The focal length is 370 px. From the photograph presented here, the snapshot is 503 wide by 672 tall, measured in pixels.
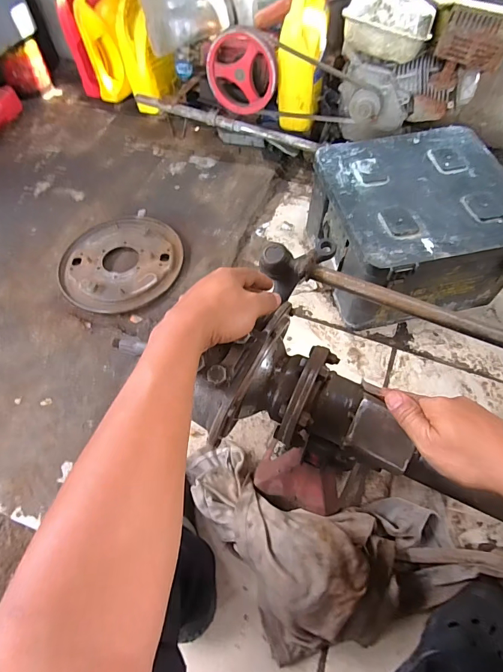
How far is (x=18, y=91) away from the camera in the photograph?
1.192m

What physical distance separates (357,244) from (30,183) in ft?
3.129

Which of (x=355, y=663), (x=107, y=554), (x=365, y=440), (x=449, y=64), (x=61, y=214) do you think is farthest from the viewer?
(x=61, y=214)

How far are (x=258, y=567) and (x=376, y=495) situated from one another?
249mm

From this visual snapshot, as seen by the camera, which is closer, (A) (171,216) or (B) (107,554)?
(B) (107,554)

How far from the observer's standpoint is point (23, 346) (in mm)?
818

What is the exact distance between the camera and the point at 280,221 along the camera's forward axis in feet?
3.342

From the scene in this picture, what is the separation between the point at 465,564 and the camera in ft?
1.877

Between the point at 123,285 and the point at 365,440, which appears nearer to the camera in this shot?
the point at 365,440

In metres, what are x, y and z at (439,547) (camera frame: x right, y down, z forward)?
(0.307, 0.344, 0.607)

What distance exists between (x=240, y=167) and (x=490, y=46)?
617mm

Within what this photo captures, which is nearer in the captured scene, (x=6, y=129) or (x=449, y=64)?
(x=449, y=64)

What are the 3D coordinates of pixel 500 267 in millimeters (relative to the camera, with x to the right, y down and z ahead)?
(491, -134, 735)

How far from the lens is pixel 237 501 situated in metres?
0.622

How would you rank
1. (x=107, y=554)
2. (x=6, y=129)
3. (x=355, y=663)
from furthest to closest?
(x=6, y=129) → (x=355, y=663) → (x=107, y=554)

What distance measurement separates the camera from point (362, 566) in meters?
0.540

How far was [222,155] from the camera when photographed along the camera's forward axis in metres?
1.122

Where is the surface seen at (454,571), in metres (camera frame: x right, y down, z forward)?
(0.313, 0.363, 0.576)

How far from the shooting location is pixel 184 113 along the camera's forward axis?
1024 mm

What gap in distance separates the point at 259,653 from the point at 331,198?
79.9cm

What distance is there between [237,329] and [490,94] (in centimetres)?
114.5

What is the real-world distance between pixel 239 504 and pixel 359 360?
1.285ft

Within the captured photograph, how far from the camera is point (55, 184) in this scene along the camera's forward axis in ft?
3.519
